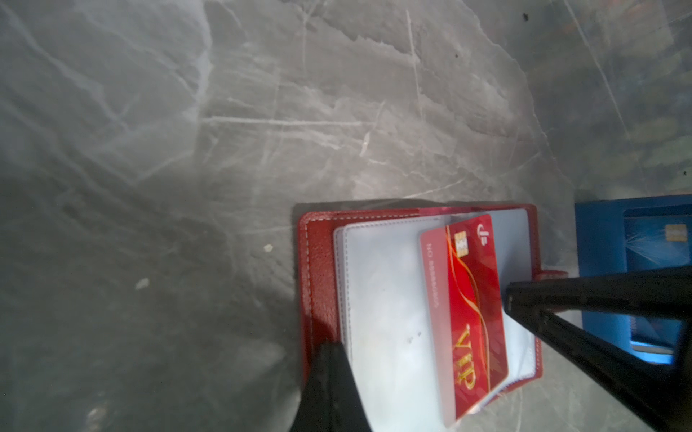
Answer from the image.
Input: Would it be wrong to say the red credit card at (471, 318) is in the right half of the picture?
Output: no
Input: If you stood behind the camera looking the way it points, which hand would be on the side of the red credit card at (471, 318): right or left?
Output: right
